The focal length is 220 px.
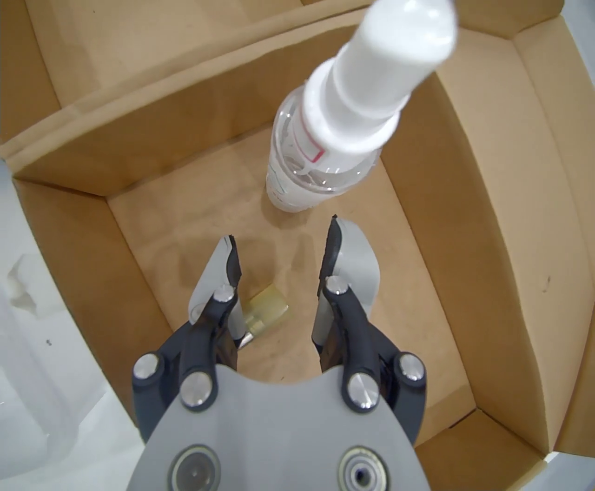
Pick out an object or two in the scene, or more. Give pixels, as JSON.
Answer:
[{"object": "clear bottle", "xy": [320, 168]}]

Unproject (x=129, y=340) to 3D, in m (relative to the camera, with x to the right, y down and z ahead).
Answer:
(-0.089, 0.059, 0.121)

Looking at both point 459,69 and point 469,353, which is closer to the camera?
point 459,69

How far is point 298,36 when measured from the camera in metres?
0.102

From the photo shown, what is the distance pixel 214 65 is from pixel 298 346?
187 millimetres

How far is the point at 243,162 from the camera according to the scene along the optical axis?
0.545ft

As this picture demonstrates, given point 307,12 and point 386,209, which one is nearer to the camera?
point 307,12

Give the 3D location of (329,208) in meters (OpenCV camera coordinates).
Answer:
(0.032, -0.022, 0.174)

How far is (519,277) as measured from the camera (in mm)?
122

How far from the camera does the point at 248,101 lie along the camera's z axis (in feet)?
0.425

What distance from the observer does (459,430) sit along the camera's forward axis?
18.3 cm

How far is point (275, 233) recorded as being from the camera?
171mm

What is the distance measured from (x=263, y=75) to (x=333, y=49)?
0.139ft

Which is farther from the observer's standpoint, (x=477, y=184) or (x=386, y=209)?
(x=386, y=209)

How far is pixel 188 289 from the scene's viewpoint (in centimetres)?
16.5

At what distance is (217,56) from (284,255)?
0.126m

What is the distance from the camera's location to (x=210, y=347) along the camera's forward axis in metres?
0.068

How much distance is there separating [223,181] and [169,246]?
62mm
